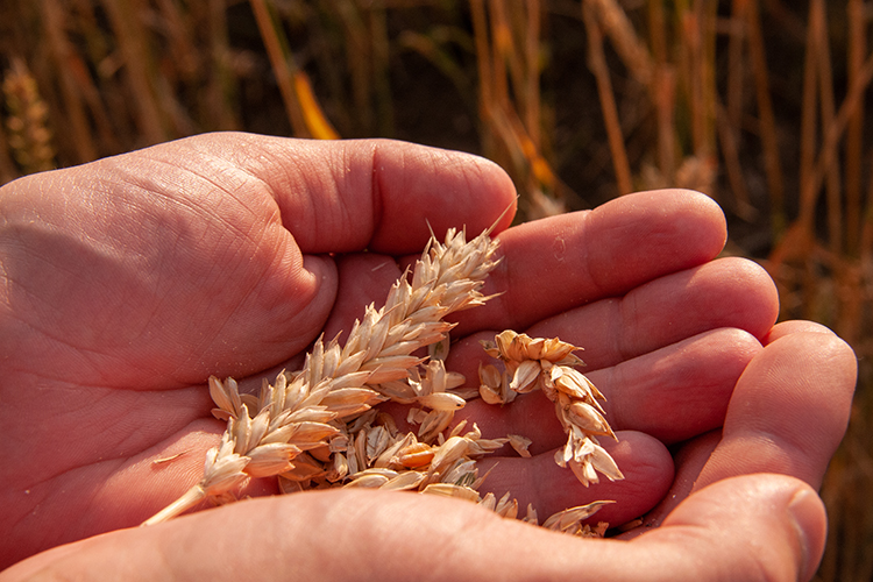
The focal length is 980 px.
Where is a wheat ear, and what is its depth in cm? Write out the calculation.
Pixel: (339, 373)
Edge pixels: (147, 523), (496, 243)
Apparent size = √((496 − 147)² + (523 − 243)²) = 447 px
Real size ≈ 8.3 cm
Distance from the camera = focal length × real size / apparent size = 980 × 8.3 / 447 = 18.2 cm
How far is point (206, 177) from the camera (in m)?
0.19
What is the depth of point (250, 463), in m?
0.17
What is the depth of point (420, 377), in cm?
19.6
